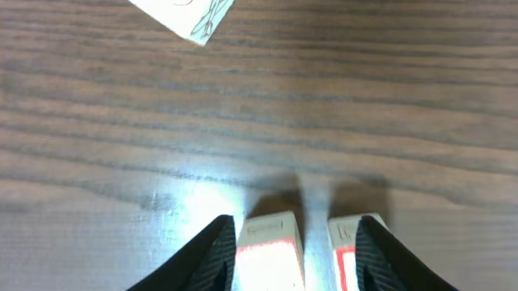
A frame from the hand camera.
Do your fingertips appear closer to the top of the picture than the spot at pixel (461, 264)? yes
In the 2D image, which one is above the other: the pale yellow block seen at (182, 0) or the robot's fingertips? the pale yellow block seen at (182, 0)
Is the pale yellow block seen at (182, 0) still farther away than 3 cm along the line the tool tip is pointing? yes
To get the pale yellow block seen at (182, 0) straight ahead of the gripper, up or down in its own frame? up
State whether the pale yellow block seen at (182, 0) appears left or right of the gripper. left
